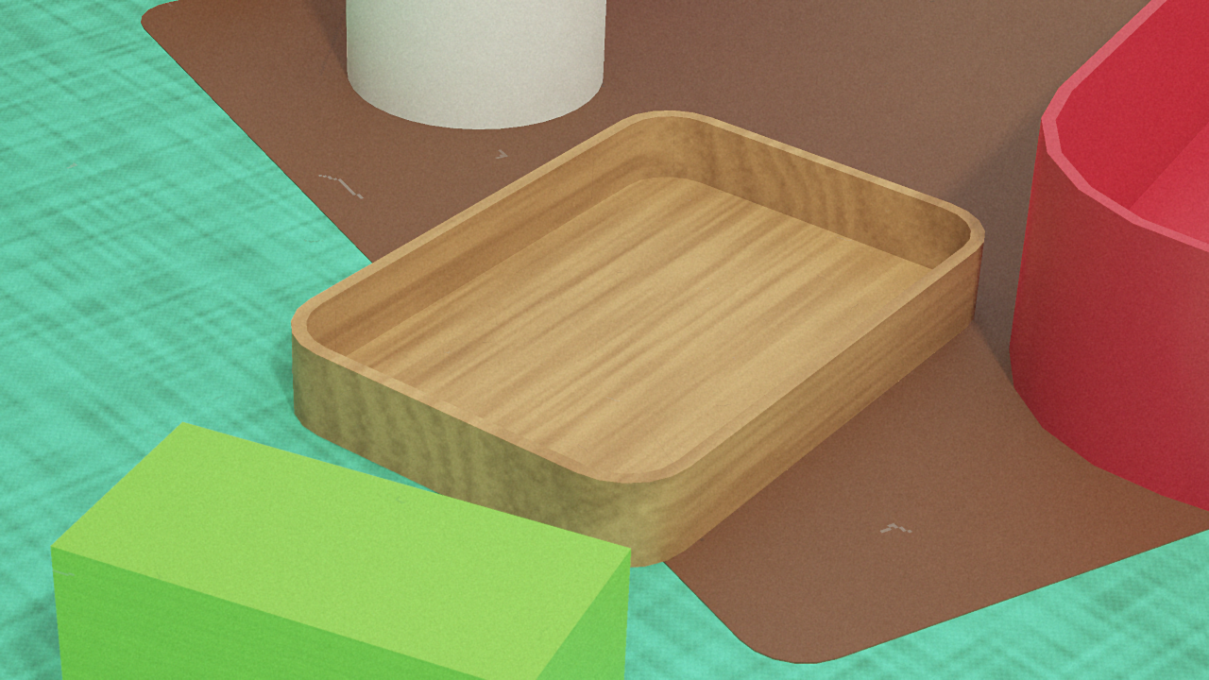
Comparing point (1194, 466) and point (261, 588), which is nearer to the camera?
point (261, 588)

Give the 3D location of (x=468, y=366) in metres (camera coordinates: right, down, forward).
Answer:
(-0.026, 0.005, 0.490)

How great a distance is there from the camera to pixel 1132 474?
470 mm

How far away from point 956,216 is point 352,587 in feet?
0.65

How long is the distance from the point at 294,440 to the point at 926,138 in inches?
7.23

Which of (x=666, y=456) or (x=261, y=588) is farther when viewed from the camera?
(x=666, y=456)

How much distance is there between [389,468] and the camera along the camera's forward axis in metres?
0.47

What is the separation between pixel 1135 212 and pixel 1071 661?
0.15m

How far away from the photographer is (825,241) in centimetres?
53.7

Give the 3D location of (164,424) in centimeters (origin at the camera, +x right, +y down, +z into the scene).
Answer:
(-8.1, 1.6, 47.6)

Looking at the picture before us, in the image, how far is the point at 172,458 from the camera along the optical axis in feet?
1.28

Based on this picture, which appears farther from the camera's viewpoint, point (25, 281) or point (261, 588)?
point (25, 281)

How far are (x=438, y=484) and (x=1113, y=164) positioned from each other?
0.17 meters

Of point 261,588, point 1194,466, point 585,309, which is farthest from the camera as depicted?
point 585,309

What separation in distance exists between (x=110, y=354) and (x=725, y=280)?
123 mm

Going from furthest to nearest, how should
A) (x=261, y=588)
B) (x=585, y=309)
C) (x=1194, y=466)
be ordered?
(x=585, y=309) > (x=1194, y=466) > (x=261, y=588)

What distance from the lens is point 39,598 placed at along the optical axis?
43.0 centimetres

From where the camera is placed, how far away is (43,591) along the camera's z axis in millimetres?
432

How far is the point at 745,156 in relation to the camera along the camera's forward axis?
1.793ft

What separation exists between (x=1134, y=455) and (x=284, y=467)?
0.539 ft

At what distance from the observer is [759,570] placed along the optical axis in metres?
0.44

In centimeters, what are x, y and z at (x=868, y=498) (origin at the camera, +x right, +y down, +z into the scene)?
(4.7, 2.8, 46.3)

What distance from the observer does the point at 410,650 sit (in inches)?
13.87
